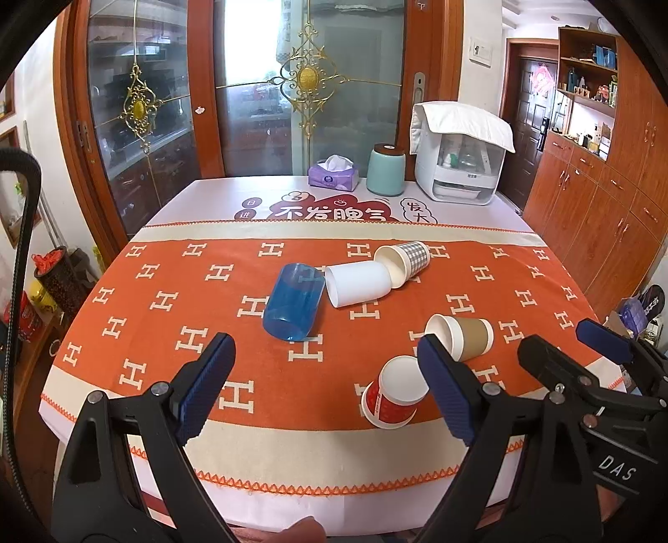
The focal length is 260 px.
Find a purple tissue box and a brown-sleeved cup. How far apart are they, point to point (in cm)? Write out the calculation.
Purple tissue box: at (334, 176), depth ≈ 72.8 cm
Brown-sleeved cup: at (461, 336), depth ≈ 28.8 cm
Difference in the image plane ≈ 38.1 cm
Depth difference = 72.8 - 28.8 = 44.0 cm
Total distance = √(difference in the image plane² + depth difference²) = √(38.1² + 44.0²) = 58.2 cm
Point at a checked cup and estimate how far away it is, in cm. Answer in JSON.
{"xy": [403, 261], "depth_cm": 39.9}
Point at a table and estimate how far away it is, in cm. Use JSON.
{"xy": [209, 196], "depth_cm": 72.0}
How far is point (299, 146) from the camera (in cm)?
82.5
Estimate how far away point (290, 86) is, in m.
0.677
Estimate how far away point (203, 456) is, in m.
0.214
